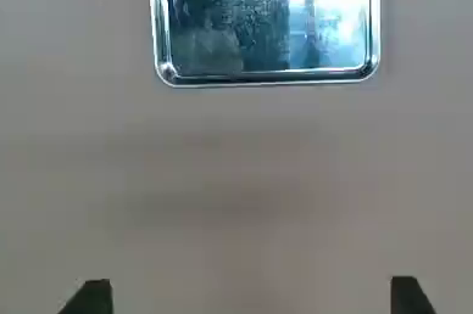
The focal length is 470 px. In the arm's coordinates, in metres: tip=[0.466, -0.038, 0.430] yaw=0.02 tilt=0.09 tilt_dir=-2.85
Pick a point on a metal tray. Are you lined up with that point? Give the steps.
Metal tray: pixel (244, 12)
Going straight down, the gripper lands at: (305, 111)
Offset right in the picture ≈ -0.073 m
Offset up in the picture ≈ 0.118 m
Picture right, in the arm's axes = (cos(yaw), sin(yaw)) = (cos(0.02), sin(0.02)) = (1.000, 0.020)
Picture up, in the arm's axes = (-sin(yaw), cos(yaw)) = (-0.020, 1.000)
Move = offset right * picture right + offset up * picture up = -0.073 * (1.000, 0.020) + 0.118 * (-0.020, 1.000) = (-0.075, 0.117) m
Goal = tip + move = (0.466, -0.038) + (-0.075, 0.117) = (0.391, 0.079) m
Distance to move = sqrt((-0.075)^2 + 0.117^2) = 0.139 m
Lined up (within 0.02 m)? 0.139 >= 0.02, so no
